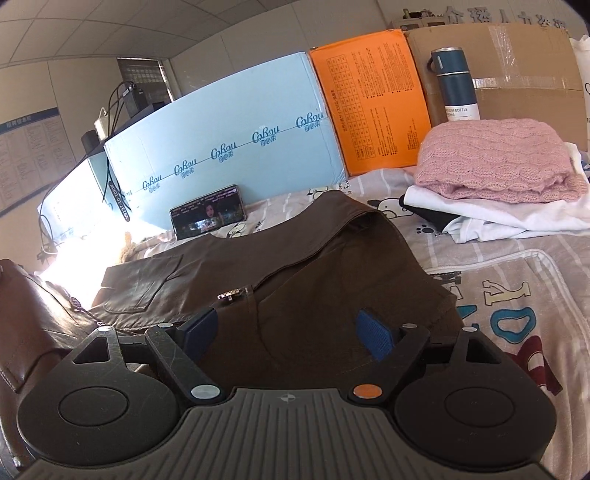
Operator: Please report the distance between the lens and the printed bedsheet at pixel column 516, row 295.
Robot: About 147mm
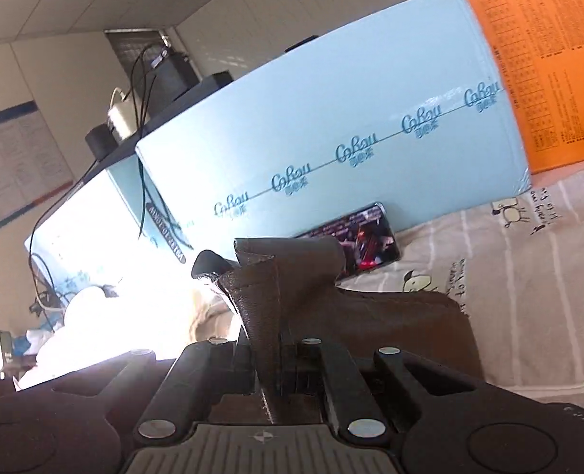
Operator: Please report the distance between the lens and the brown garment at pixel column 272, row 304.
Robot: About 106mm
